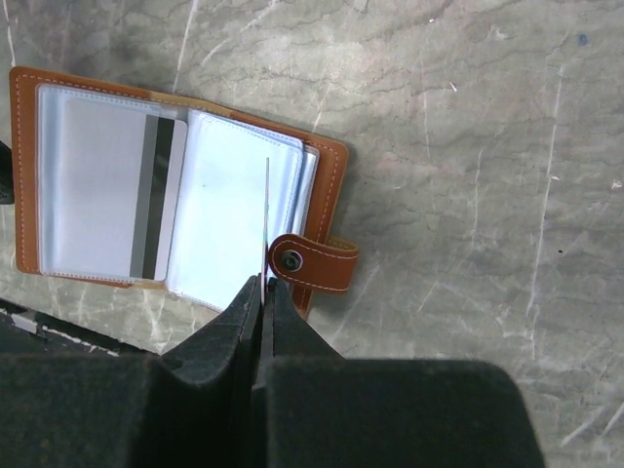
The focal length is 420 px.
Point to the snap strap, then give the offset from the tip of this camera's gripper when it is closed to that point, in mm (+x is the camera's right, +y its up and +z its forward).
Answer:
(314,263), offset (17, 6, 19)

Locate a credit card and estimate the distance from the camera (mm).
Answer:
[265, 219], 190 mm

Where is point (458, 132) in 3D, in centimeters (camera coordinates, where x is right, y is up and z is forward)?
(5.4, 3.8, 16.1)

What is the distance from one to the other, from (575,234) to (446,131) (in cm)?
5.9

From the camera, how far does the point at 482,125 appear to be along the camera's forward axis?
15.8 cm

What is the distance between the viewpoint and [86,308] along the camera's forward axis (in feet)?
0.898

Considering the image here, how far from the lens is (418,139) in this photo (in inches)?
6.58

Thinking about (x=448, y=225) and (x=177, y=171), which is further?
(x=177, y=171)

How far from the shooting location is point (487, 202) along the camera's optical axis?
164 mm

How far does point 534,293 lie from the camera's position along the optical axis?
16.7 centimetres

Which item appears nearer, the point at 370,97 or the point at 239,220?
the point at 370,97

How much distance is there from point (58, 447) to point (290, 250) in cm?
14.0

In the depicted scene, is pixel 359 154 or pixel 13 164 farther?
pixel 13 164

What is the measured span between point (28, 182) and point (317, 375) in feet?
0.679

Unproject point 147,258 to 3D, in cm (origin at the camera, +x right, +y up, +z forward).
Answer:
(-8.5, -1.3, 21.2)

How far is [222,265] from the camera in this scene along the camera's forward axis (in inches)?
8.10

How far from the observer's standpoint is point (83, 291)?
27.0 centimetres

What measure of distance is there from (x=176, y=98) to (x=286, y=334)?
14.1 centimetres

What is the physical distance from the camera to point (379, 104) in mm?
169
